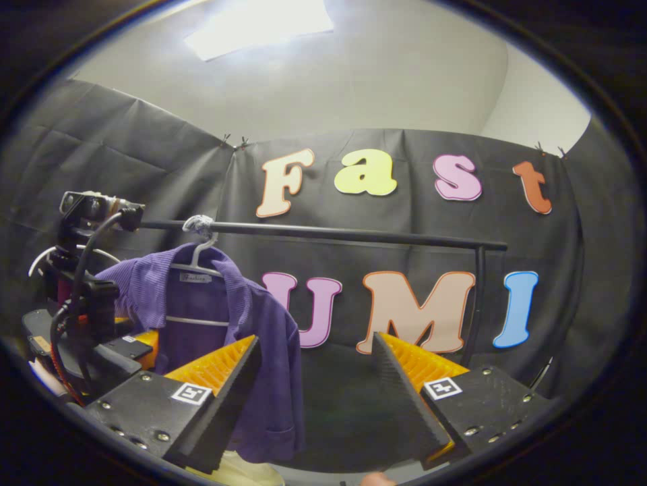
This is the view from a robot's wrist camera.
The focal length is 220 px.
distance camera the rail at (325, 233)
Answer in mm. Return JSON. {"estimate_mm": 303}
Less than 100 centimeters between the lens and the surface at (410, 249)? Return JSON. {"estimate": true}
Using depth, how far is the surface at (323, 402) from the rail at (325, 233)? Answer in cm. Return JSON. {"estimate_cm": 68.2}
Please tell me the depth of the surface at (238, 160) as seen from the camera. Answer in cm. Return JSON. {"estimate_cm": 105.5}
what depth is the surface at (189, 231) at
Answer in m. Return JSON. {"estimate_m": 0.299}
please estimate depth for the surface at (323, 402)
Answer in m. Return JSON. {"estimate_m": 0.545}
